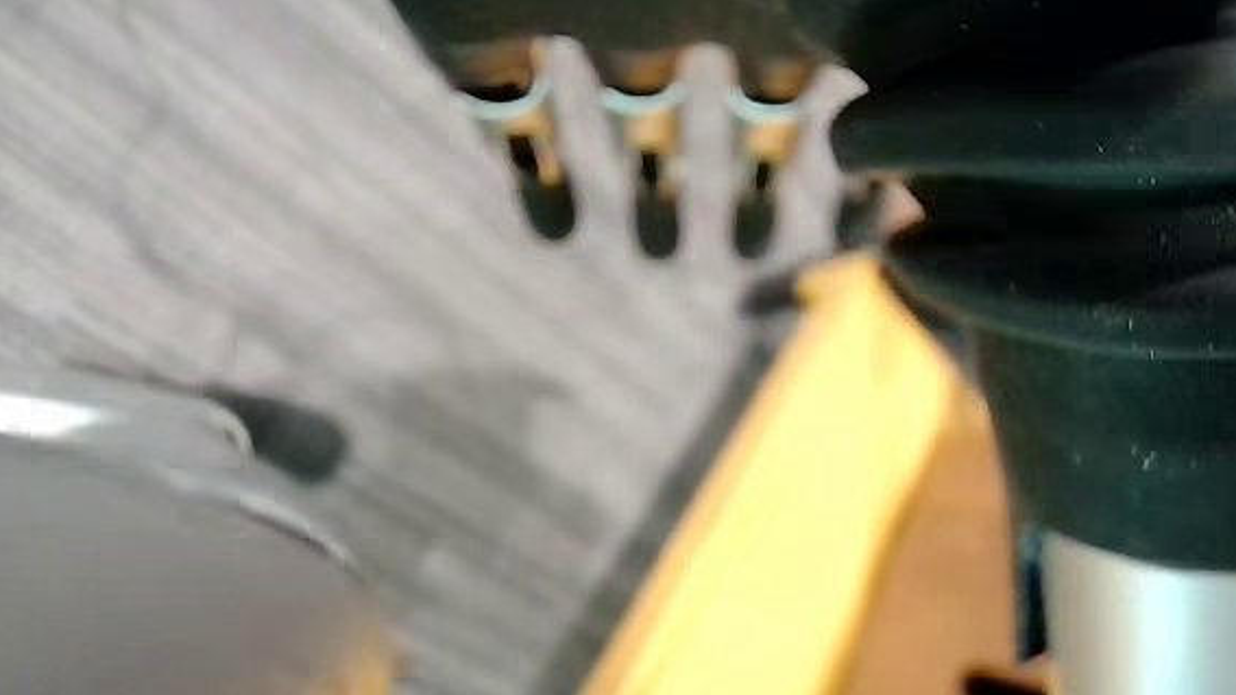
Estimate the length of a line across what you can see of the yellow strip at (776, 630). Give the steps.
Physical size: about 15.9 cm
Opposite edges: (660, 566), (843, 668)
Apparent size = sqrt((843 - 660)^2 + (668 - 566)^2) = 210 px
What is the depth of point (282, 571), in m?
0.145
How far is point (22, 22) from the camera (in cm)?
42.3
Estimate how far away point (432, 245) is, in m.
0.538
